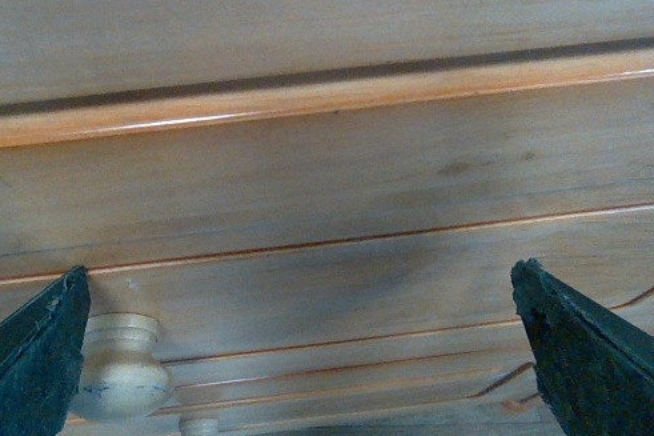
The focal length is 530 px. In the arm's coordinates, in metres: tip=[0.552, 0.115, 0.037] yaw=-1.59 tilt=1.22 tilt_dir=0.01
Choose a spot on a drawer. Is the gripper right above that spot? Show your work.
Drawer: at (356, 287)
Where the gripper would land: (291, 277)
Offset right in the image ≈ 0.014 m
Offset up in the image ≈ 0.005 m
Image right, in the arm's axes = (cos(yaw), sin(yaw)) = (cos(-1.59), sin(-1.59)) = (-0.019, -1.000)
Image up, in the arm's axes = (-sin(yaw), cos(yaw)) = (1.000, -0.019)
Move = offset right × image right + offset up × image up = 0.014 × (-0.019, -1.000) + 0.005 × (1.000, -0.019) = (0.005, -0.014) m
Goal = tip + move = (0.552, 0.115) + (0.005, -0.014) = (0.557, 0.101) m
Distance to move = √(0.005² + (-0.014)²) = 0.015 m
Lined up (within 0.02 m)? 0.015 < 0.02, so yes
